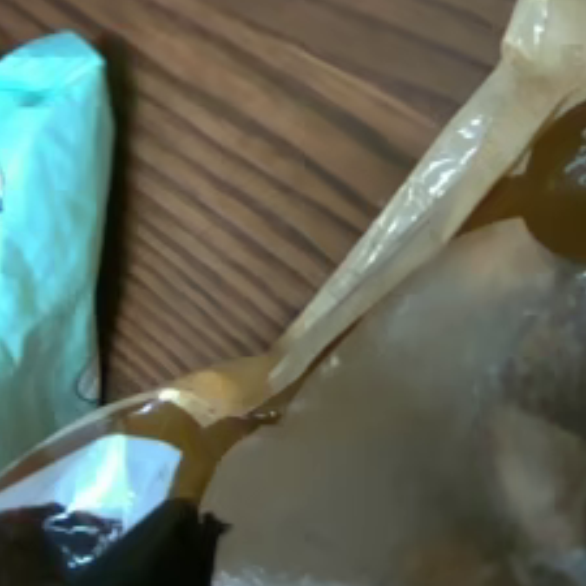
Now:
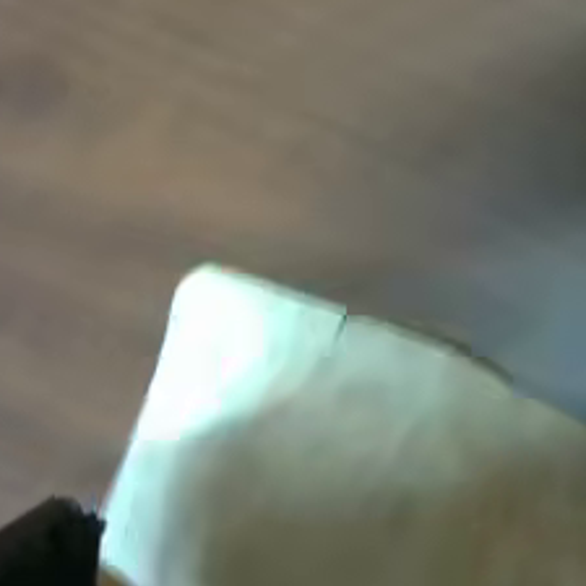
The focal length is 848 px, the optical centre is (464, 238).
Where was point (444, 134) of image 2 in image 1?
out of view
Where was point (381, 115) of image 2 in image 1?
out of view
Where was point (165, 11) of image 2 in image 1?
out of view
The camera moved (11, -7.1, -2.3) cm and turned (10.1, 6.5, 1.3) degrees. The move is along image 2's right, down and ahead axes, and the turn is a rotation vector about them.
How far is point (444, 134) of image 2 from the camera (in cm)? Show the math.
Same point in image 1: out of view, so can't triangulate
Estimated depth ≈ 11.5 cm
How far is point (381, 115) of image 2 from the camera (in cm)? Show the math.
Same point in image 1: out of view, so can't triangulate
Estimated depth ≈ 11.8 cm
